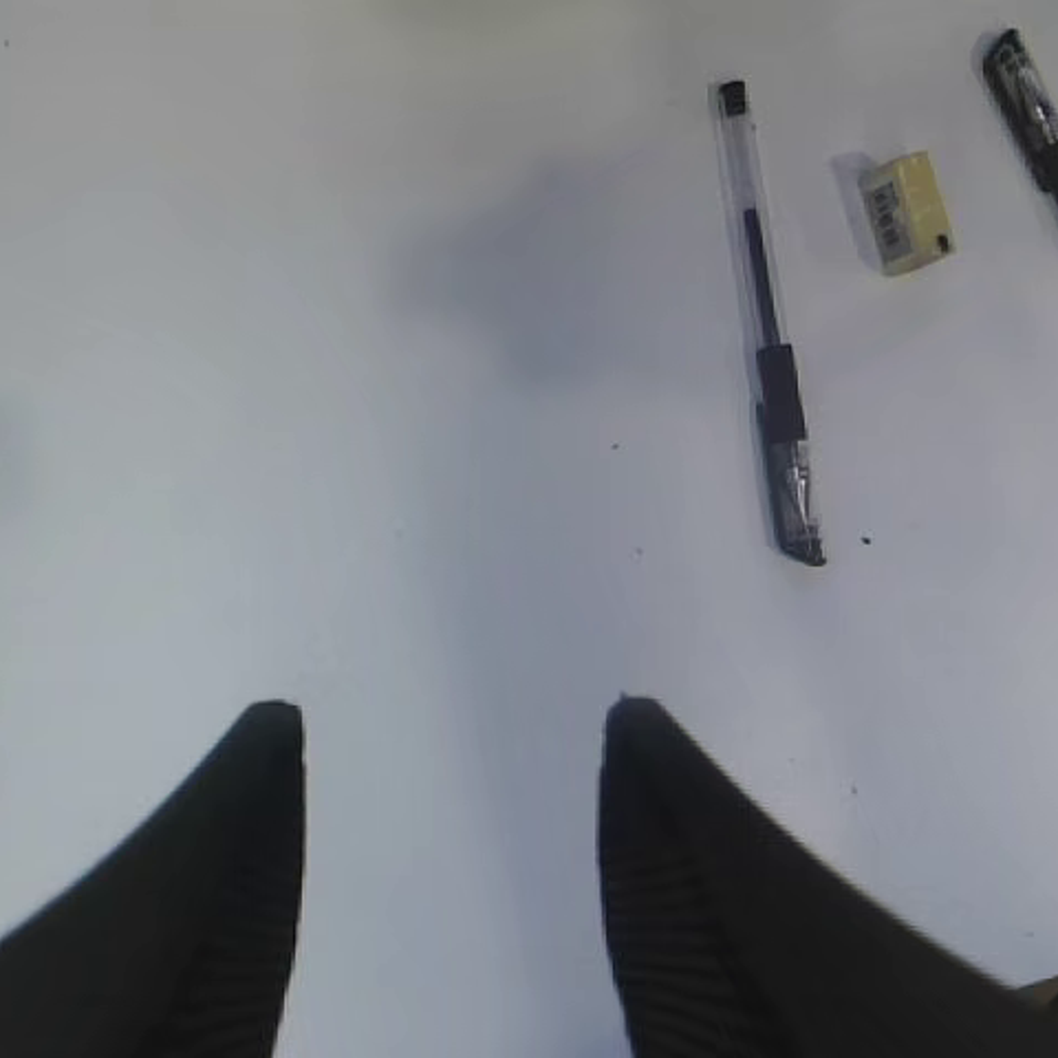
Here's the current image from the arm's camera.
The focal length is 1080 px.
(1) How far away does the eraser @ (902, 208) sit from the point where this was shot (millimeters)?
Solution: 330 mm
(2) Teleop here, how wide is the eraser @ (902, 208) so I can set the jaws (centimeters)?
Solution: 2.4 cm
